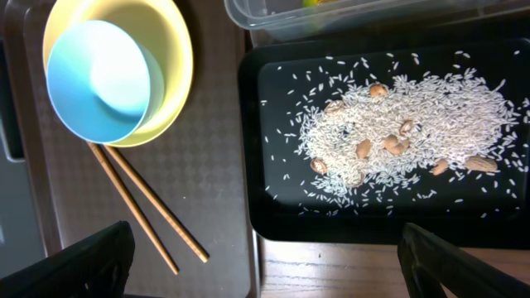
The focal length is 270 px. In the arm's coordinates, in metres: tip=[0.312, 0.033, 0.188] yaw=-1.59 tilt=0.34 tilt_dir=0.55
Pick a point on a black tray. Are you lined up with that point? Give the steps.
Black tray: at (495, 231)
Spot straight below the gripper: (298, 154)
Gap right in the image ≈ 0.188 m
Gap up in the image ≈ -0.065 m
Image right, in the arm's axes = (cos(yaw), sin(yaw)) = (cos(-1.59), sin(-1.59)) = (-0.019, -1.000)
Image up, in the arm's axes = (-sin(yaw), cos(yaw)) = (1.000, -0.019)
Move = gap right × image right + gap up × image up = 0.188 × (-0.019, -1.000) + (-0.065) × (1.000, -0.019) = (-0.069, -0.187) m
Target = tip + move = (0.312, 0.033) + (-0.069, -0.187) = (0.243, -0.154) m
Length of the move = √((-0.069)² + (-0.187)²) = 0.199 m
Lined up (within 0.02 m)? 0.199 ≥ 0.02, so no
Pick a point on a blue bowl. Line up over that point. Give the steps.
Blue bowl: at (98, 79)
Spot straight below the gripper: (298, 154)
Gap right in the image ≈ -0.237 m
Gap up in the image ≈ 0.081 m
Image right, in the arm's axes = (cos(yaw), sin(yaw)) = (cos(-1.59), sin(-1.59)) = (-0.019, -1.000)
Image up, in the arm's axes = (-sin(yaw), cos(yaw)) = (1.000, -0.019)
Move = gap right × image right + gap up × image up = -0.237 × (-0.019, -1.000) + 0.081 × (1.000, -0.019) = (0.086, 0.235) m
Target = tip + move = (0.312, 0.033) + (0.086, 0.235) = (0.398, 0.268) m
Length of the move = √(0.086² + 0.235²) = 0.250 m
Lined up before the move (within 0.02 m)? 0.250 ≥ 0.02, so no
